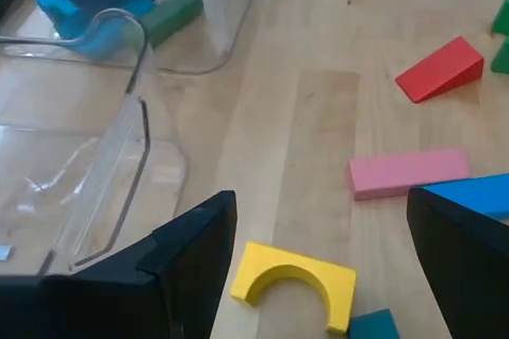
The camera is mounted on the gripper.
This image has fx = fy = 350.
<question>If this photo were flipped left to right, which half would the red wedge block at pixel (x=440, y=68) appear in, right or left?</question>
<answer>left</answer>
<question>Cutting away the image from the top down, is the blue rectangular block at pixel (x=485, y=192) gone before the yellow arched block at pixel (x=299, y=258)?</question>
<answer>yes</answer>
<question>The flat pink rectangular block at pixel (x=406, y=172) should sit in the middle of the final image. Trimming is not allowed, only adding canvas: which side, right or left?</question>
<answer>right</answer>
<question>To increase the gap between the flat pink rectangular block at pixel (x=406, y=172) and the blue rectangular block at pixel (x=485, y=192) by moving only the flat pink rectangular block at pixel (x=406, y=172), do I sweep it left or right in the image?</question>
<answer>left</answer>
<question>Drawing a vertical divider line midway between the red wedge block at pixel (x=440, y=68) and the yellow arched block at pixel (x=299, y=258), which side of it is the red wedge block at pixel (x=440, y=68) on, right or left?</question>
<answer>right</answer>
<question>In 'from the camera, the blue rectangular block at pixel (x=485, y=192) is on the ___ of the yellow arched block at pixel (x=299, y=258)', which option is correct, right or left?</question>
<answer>right</answer>
